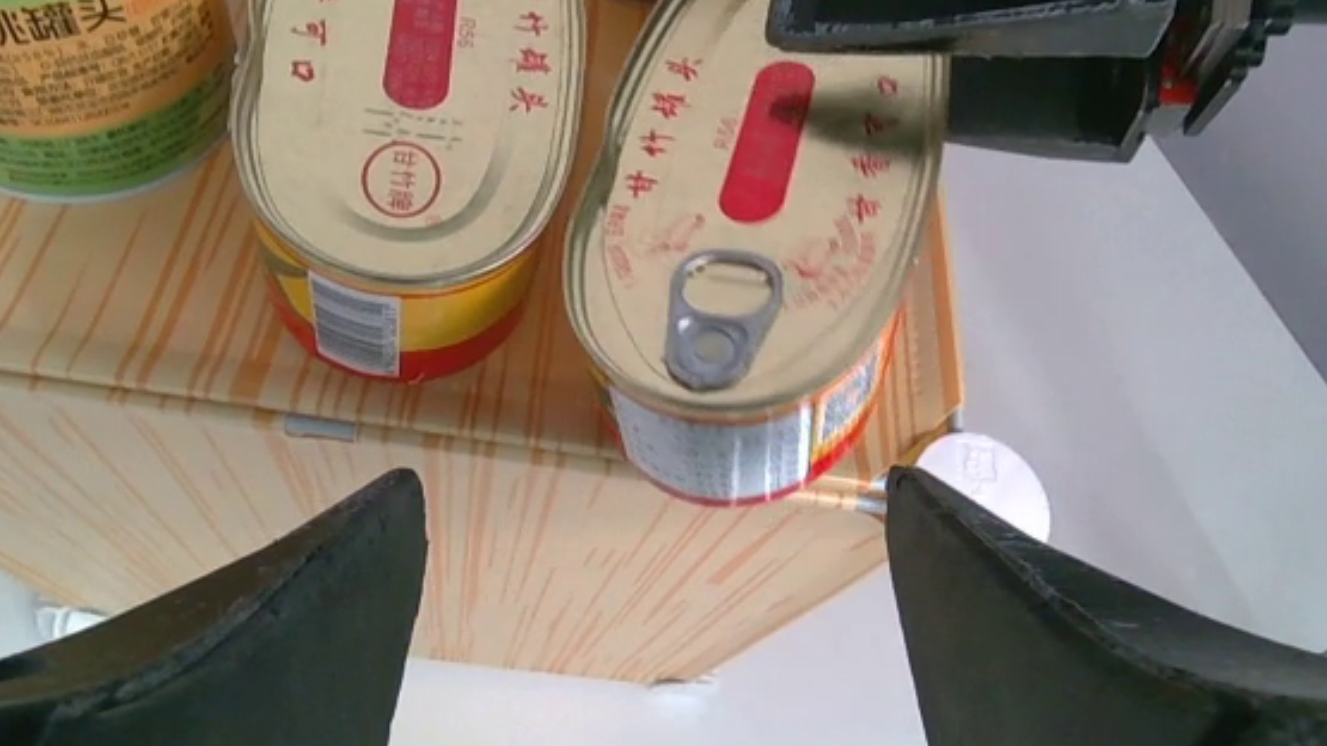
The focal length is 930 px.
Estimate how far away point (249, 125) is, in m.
0.181
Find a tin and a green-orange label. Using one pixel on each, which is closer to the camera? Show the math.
Tin: pixel (407, 82), depth ≈ 20.0 cm
Green-orange label: pixel (63, 22), depth ≈ 17.6 cm
Compare the depths: 17.6 < 20.0
Closer: green-orange label
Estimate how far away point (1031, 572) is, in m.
0.098
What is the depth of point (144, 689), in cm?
6.9
